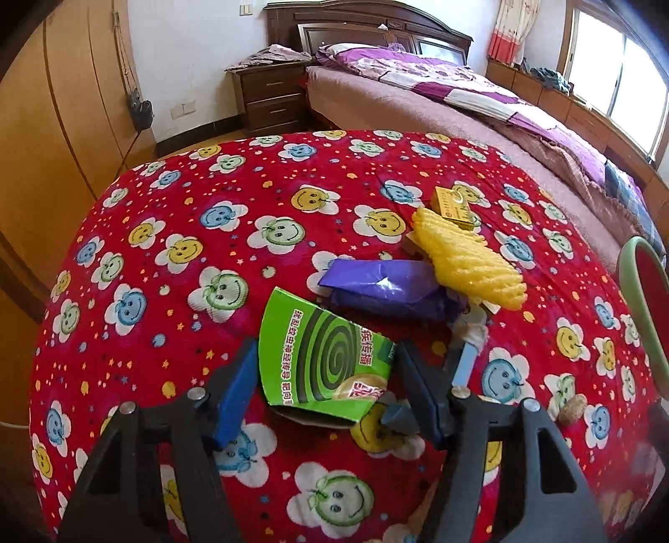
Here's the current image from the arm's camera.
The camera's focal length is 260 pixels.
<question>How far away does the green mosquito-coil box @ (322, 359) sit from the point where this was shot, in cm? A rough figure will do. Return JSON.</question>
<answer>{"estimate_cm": 10}</answer>
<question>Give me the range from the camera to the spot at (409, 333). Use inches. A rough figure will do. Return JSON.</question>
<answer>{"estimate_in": 5}</answer>
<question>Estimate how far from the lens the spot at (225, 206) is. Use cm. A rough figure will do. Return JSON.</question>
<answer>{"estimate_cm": 19}</answer>
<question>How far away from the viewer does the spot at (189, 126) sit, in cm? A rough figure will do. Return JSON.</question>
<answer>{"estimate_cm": 138}</answer>
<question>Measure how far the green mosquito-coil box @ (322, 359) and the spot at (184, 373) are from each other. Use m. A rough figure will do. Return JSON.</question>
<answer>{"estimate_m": 0.07}</answer>
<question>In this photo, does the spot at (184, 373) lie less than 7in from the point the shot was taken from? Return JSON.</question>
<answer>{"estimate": true}</answer>
